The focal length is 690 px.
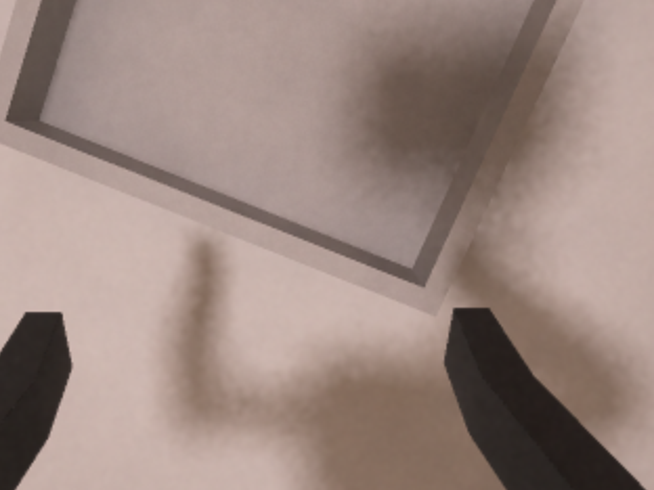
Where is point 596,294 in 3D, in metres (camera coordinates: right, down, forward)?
(0.101, 0.019, 0.271)

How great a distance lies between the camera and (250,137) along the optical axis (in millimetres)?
253

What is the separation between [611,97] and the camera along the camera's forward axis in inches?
10.12

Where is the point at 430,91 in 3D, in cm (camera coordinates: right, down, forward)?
(3.7, -5.5, 25.2)

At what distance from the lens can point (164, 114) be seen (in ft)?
0.824

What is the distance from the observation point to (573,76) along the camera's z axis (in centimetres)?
25.5

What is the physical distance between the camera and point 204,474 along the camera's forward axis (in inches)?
11.08

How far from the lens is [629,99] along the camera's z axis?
0.257 metres

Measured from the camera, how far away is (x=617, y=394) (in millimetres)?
278

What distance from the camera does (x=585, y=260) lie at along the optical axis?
26.8 cm

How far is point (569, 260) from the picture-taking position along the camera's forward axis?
0.268 meters
